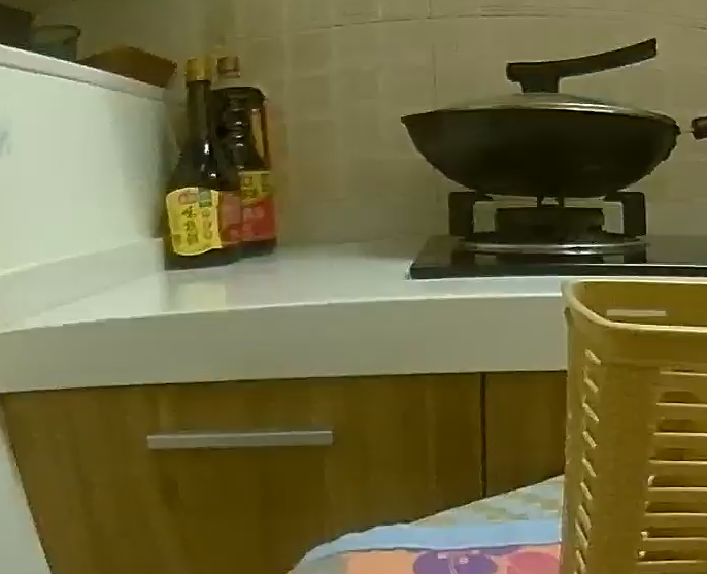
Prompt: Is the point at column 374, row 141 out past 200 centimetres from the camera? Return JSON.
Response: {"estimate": false}

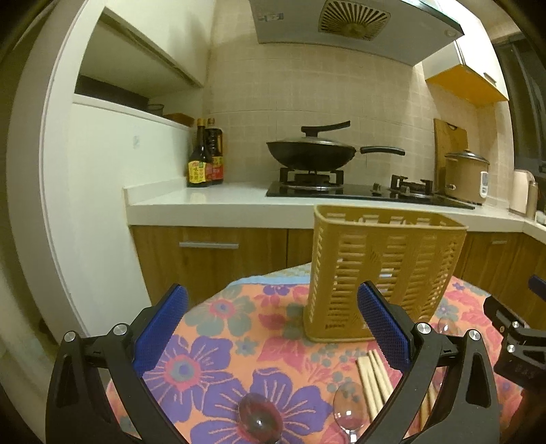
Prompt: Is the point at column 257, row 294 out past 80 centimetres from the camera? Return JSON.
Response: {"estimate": false}

